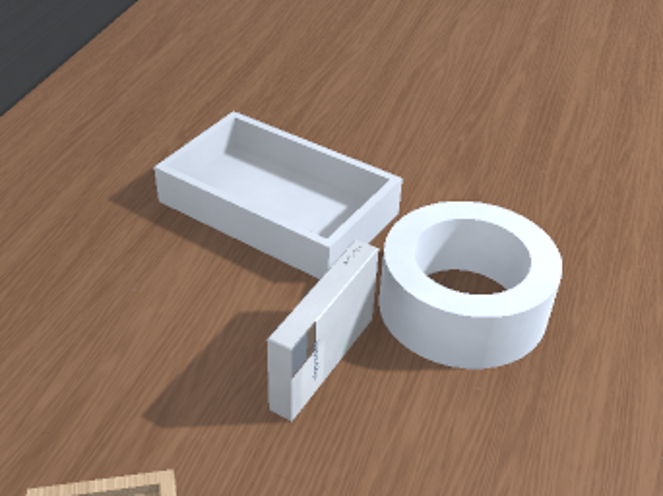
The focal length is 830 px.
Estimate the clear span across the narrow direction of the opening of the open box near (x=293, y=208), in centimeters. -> 8.6 cm.
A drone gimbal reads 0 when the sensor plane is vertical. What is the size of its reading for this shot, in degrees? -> 41 deg.
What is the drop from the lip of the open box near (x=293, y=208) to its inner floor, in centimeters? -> 2.7 cm.
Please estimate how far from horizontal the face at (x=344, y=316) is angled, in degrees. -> 90 deg.
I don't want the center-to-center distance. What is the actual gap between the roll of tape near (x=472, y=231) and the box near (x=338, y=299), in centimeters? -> 0.8 cm.
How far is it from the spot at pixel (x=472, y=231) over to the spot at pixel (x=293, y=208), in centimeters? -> 14.4 cm.
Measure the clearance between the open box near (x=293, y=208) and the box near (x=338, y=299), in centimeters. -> 3.2 cm.
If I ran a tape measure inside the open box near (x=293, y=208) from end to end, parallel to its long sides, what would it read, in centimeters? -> 15.2 cm.
